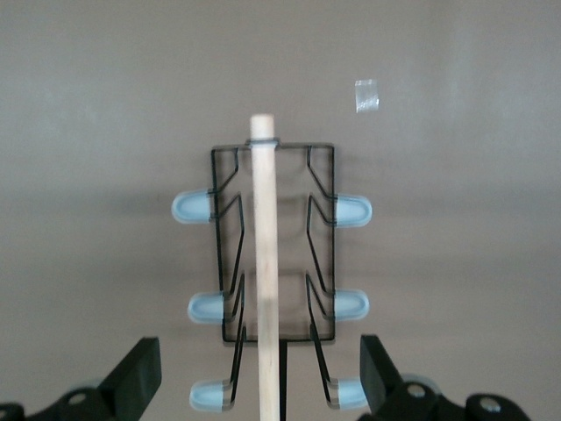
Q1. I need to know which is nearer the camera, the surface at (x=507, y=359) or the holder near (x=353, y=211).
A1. The holder near (x=353, y=211).

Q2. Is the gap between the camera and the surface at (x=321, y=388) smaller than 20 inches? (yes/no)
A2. Yes.

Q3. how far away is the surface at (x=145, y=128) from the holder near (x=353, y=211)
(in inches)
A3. 9.9 inches.

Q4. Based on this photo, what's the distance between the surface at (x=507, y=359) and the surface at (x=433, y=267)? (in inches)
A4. 6.0 inches.

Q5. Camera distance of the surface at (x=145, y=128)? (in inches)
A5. 14.3 inches.

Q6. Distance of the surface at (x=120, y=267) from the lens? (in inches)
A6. 15.4 inches.

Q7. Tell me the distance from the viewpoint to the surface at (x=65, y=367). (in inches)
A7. 16.3 inches.

